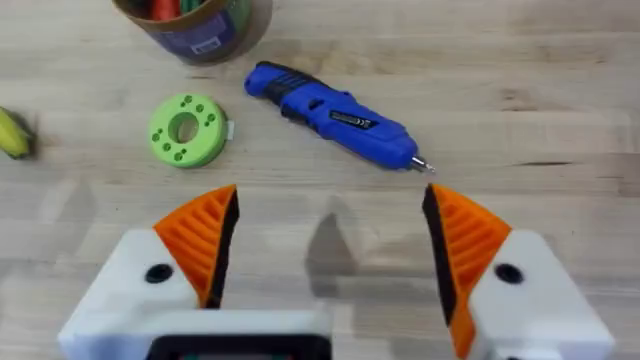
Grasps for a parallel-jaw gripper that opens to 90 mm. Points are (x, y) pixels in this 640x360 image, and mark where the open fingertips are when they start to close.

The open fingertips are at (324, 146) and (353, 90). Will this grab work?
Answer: Yes

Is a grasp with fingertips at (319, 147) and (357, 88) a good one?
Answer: Yes

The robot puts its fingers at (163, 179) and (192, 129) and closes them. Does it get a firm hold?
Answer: Yes

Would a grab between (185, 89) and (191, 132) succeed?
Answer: No

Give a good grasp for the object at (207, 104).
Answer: [[189, 186], [191, 127]]

